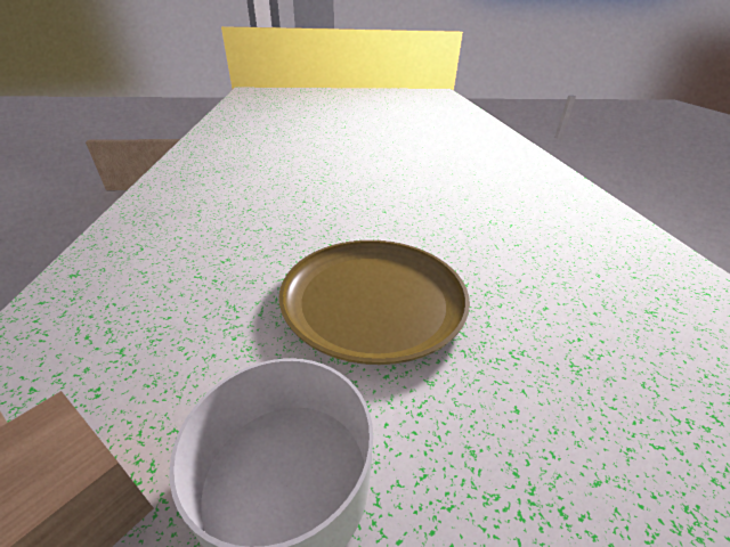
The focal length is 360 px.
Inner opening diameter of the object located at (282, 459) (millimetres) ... 99
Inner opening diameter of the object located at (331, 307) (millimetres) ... 174
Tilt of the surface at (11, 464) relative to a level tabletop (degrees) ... 0
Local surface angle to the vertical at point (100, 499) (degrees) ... 0
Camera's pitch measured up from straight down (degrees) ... 53
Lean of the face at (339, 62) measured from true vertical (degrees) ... 0
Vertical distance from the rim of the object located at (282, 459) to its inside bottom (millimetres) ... 50
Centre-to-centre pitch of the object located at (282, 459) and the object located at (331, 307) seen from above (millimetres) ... 179
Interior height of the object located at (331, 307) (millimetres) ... 13
